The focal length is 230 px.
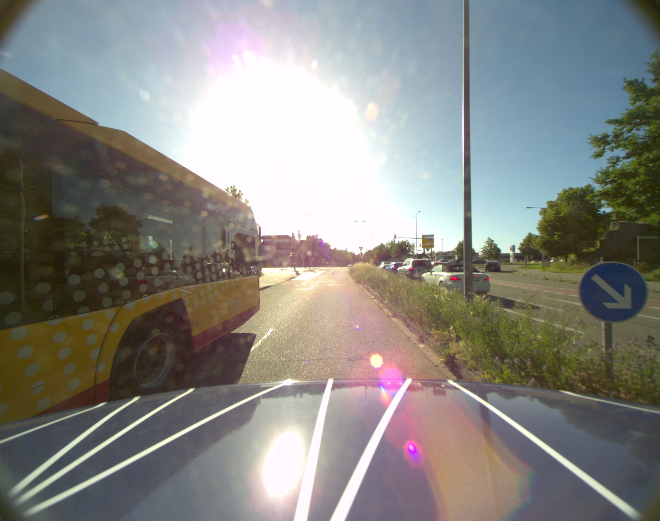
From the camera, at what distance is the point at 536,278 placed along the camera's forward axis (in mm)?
20066

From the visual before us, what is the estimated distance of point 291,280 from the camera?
21.2 metres

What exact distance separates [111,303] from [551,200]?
5486 cm

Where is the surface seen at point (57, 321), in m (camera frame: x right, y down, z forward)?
(-2.15, 0.46, 1.82)

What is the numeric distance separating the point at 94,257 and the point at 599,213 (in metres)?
55.3

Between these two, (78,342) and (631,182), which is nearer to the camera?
(78,342)

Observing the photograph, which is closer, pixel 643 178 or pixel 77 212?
pixel 77 212

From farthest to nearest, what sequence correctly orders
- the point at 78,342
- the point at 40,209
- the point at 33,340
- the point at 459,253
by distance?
1. the point at 459,253
2. the point at 40,209
3. the point at 78,342
4. the point at 33,340

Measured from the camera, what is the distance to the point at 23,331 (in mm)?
1574

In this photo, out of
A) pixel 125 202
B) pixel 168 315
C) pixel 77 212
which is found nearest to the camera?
pixel 125 202

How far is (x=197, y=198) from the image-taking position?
12.0ft

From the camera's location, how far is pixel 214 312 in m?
3.91

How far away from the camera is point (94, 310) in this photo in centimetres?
245

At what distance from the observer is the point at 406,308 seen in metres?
5.57

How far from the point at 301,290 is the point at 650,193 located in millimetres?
19416

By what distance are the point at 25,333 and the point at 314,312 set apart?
21.6ft

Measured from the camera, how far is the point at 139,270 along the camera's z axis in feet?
8.55

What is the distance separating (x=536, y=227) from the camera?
90.9ft

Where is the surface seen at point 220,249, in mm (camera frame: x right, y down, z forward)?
(-2023, -237, 4214)

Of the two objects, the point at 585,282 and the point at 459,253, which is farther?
the point at 459,253

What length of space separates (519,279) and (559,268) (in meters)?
11.1

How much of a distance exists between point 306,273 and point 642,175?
91.2 feet

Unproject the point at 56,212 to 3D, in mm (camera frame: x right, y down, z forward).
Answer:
(-3973, -734, 3355)
